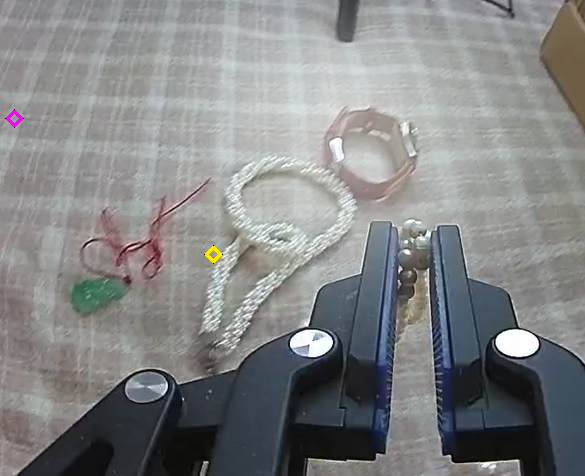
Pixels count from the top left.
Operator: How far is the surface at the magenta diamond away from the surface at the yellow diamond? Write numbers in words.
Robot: seven inches
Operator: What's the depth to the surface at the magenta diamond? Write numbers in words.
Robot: twelve inches
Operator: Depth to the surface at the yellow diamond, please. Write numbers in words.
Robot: eleven inches
